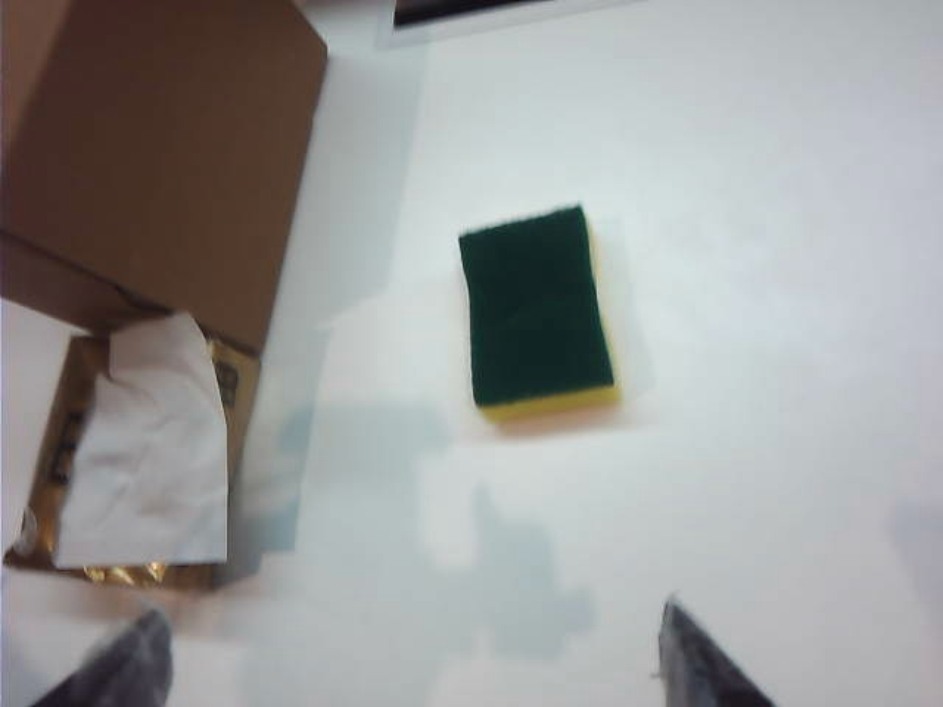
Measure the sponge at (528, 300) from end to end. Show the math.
Actual size ~ 10.3 cm
Edges: (514, 222), (549, 412)
Apparent size = sqrt((549 - 514)**2 + (412 - 222)**2) = 193 px
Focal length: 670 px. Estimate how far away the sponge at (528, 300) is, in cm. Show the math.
Depth = focal length * actual size / apparent size = 670 * 10.3 / 193 = 35.8 cm
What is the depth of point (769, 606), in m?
0.289
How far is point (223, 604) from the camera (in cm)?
37.0
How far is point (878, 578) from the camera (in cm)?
28.0
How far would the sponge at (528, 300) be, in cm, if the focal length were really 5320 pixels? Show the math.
Depth = focal length * actual size / apparent size = 5320 * 10.3 / 193 = 283.9 cm
